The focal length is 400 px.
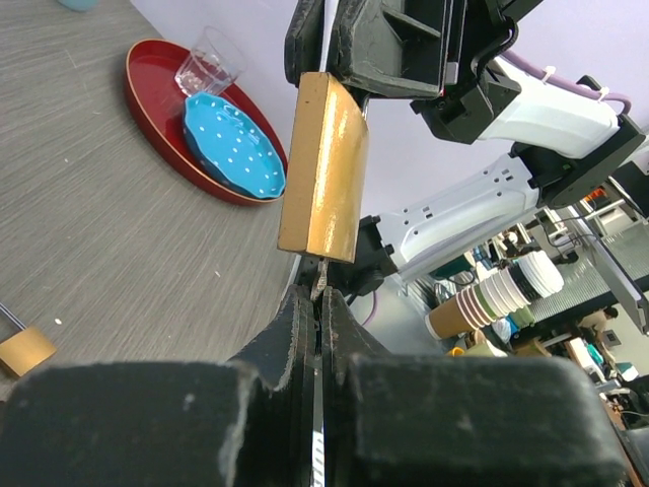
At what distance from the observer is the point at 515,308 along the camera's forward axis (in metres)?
0.813

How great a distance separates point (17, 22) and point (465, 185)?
1.790ft

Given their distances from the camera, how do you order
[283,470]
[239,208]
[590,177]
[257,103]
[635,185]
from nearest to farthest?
[283,470] < [590,177] < [239,208] < [257,103] < [635,185]

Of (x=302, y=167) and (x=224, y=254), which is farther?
(x=224, y=254)

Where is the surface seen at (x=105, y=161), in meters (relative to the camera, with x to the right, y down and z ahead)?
(-0.240, -0.091, 0.431)

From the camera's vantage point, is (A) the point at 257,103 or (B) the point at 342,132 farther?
(A) the point at 257,103

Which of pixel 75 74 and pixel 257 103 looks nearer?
pixel 75 74

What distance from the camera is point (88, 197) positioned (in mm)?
391

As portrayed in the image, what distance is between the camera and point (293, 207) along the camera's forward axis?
0.111 m

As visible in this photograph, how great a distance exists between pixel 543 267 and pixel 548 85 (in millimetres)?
517

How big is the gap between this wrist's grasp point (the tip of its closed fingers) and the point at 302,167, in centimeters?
5.5

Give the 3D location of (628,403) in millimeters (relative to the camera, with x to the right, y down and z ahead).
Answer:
(2251, 1172, 2927)

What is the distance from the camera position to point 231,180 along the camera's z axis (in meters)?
0.551

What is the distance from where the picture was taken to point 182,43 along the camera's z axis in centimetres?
71.0

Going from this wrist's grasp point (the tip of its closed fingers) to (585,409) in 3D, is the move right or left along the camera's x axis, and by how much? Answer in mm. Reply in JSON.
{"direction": "right", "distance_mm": 25}

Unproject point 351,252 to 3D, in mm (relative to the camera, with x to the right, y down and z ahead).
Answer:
(9, 2, 143)

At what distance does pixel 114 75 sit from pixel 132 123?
8.1 centimetres

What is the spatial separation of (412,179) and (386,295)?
0.800 feet

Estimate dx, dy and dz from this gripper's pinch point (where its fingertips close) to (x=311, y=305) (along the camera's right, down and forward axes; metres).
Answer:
(-0.001, 0.001, -0.025)

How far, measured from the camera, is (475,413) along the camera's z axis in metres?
0.032

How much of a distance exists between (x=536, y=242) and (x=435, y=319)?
1.071 feet

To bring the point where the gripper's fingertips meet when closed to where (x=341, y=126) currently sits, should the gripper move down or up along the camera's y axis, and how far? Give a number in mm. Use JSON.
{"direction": "up", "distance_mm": 54}

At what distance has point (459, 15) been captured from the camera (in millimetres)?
177

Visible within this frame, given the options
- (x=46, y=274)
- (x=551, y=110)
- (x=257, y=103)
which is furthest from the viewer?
(x=257, y=103)

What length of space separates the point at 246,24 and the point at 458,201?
19.13 inches

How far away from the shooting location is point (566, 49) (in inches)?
25.18

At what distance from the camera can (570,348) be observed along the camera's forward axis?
276.2 cm
